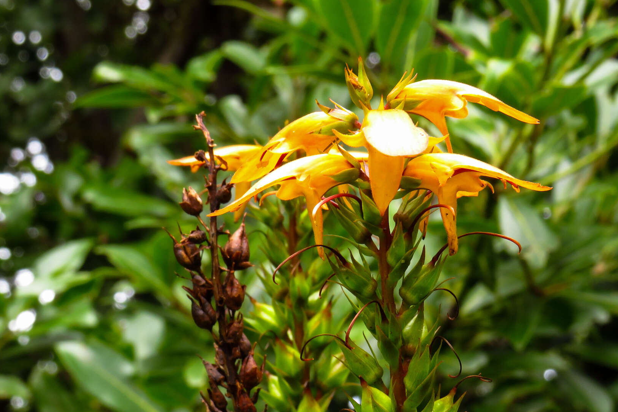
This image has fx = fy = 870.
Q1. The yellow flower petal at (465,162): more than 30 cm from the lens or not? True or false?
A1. false

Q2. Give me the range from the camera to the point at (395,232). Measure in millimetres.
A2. ~221 mm

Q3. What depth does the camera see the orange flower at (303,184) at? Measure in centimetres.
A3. ~21.9 cm

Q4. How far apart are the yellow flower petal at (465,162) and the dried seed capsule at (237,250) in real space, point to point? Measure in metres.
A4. ~0.066 m

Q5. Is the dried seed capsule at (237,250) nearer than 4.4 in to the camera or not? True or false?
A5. false

